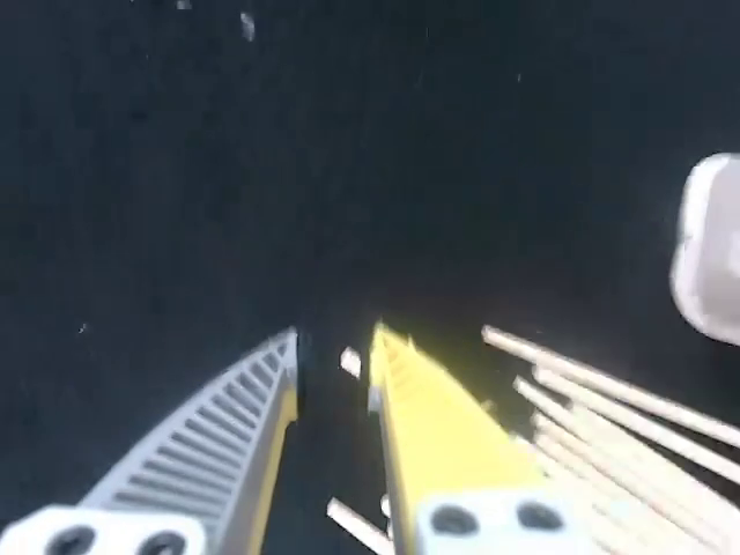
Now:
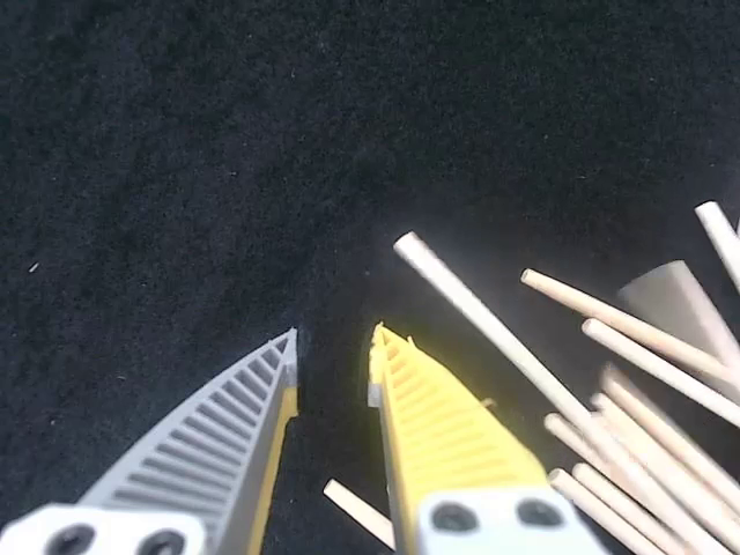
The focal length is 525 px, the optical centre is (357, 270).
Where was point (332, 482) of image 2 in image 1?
[333, 500]
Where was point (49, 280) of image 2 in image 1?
[94, 342]
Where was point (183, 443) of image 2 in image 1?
on the gripper
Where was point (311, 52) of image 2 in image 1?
[305, 143]
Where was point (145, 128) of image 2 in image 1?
[170, 212]
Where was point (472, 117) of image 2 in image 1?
[441, 190]
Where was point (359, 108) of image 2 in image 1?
[346, 187]
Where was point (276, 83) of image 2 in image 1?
[278, 170]
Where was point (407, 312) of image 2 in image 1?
hidden
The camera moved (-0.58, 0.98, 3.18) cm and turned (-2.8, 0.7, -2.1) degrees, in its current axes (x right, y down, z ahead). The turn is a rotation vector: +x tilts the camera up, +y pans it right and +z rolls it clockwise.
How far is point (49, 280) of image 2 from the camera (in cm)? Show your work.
Match in image 1: (94, 342)
Lens distortion: small
Without the rotation = (94, 342) rotated by (2.8, -0.7, 2.1) degrees = (85, 307)
Shift in x = 85 − 49 = 36 px
Pixels from centre = 85 − 357 = -272 px
Depth = (focal length × move right − pixels from centre × move ahead) / shift = (525 × (-0.58) − (-272) × 3.18) / 36 = (-304.5 − (-864.96)) / 36 = 560.46 / 36 = 15.6 cm
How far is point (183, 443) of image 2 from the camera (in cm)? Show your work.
Match in image 1: it moves with the camera, so can't triangulate
Estimated depth ≈ 9.7 cm
